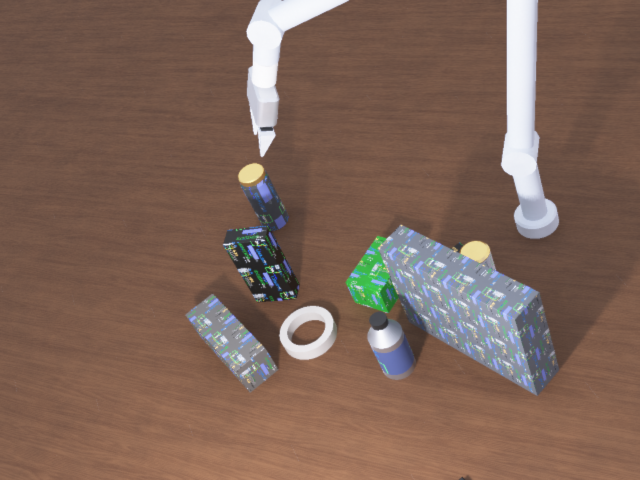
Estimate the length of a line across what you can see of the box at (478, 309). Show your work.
Actual size: about 32.4 cm
Edge pixels: (380, 253), (554, 353)
Size in pixels = sqrt((554 - 380)^2 + (353 - 253)^2) = 201 px
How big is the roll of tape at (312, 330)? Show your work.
Actual size: about 10.4 cm
Edge pixels: (283, 345), (333, 320)
Size in pixels = sqrt((333 - 283)^2 + (345 - 320)^2) = 56 px
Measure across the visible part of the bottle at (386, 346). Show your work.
Actual size: about 5.9 cm
Edge pixels: (374, 353), (405, 337)
Size in pixels = sqrt((405 - 374)^2 + (353 - 337)^2) = 35 px
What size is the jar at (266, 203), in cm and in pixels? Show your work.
Actual size: about 15.3 cm
Edge pixels: (247, 165), (278, 228)
Size in pixels = sqrt((278 - 247)^2 + (228 - 165)^2) = 70 px
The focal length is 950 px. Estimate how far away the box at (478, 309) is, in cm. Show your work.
Distance = focal length * actual size / size in pixels = 950 * 32.4 / 201 = 153.1 cm
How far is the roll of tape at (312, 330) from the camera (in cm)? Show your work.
Distance = focal length * actual size / size in pixels = 950 * 10.4 / 56 = 176.4 cm
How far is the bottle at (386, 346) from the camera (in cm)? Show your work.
Distance = focal length * actual size / size in pixels = 950 * 5.9 / 35 = 160.1 cm
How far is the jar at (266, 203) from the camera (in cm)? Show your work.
Distance = focal length * actual size / size in pixels = 950 * 15.3 / 70 = 207.6 cm
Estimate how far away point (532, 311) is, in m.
1.421
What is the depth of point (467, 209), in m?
1.865
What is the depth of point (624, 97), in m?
1.932
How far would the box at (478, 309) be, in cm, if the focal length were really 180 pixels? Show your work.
Distance = focal length * actual size / size in pixels = 180 * 32.4 / 201 = 29.0 cm
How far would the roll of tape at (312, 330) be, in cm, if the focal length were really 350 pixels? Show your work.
Distance = focal length * actual size / size in pixels = 350 * 10.4 / 56 = 65.0 cm
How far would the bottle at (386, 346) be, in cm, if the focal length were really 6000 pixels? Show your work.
Distance = focal length * actual size / size in pixels = 6000 * 5.9 / 35 = 1011.4 cm
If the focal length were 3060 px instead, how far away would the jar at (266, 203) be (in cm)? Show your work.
Distance = focal length * actual size / size in pixels = 3060 * 15.3 / 70 = 668.8 cm
